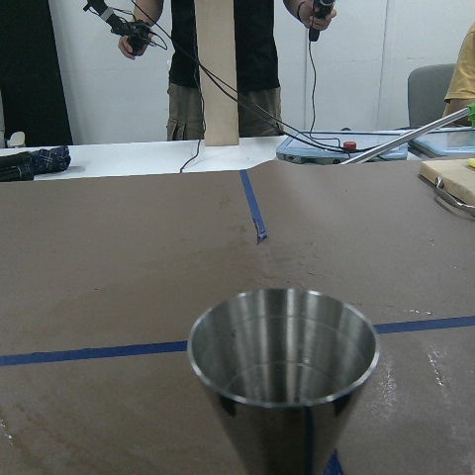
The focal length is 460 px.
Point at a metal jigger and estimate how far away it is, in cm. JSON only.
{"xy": [283, 358], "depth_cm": 16.5}
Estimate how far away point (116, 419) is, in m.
0.24
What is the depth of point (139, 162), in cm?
111.4
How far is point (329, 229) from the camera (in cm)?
46.4
